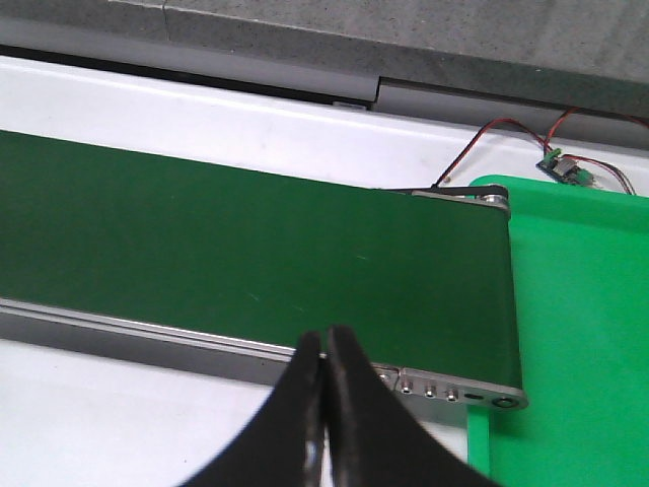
Q: Depth estimate for pixel (x=88, y=424), please. In cm, please.
A: 34.3
Q: Estimate the distance that separates pixel (x=76, y=459) and pixel (x=52, y=412). In cm, please.
A: 3.9
Q: I'd like the distance from the camera to pixel (x=631, y=239). In cm, please.
A: 47.3
Q: Pixel (x=52, y=412) or pixel (x=634, y=193), farther from camera?
A: pixel (x=634, y=193)
Q: Tell me how far into the scene pixel (x=600, y=38) sits, measured from the camera. In cm, please.
A: 51.9
Q: Which is at less depth: pixel (x=76, y=459) or pixel (x=599, y=239)?
A: pixel (x=76, y=459)
Q: Calculate the distance from pixel (x=599, y=239) to pixel (x=88, y=424). In cm, please.
A: 45.5
